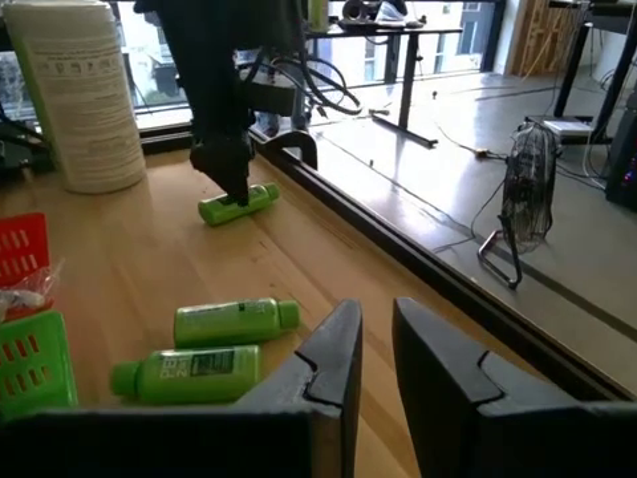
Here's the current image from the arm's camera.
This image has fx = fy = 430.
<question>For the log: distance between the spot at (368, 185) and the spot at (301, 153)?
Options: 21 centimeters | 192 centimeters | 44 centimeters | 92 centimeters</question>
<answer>192 centimeters</answer>
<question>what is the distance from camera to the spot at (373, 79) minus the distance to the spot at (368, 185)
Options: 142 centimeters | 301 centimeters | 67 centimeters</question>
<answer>142 centimeters</answer>
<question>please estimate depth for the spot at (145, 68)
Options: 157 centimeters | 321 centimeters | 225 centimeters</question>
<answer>321 centimeters</answer>
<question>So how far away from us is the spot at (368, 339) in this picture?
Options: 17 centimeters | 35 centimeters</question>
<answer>35 centimeters</answer>
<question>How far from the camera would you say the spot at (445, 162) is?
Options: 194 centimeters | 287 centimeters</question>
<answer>287 centimeters</answer>
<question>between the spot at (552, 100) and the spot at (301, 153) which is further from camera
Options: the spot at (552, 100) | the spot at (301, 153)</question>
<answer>the spot at (552, 100)</answer>
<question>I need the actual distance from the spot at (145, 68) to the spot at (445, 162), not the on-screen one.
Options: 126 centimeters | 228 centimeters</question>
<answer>228 centimeters</answer>
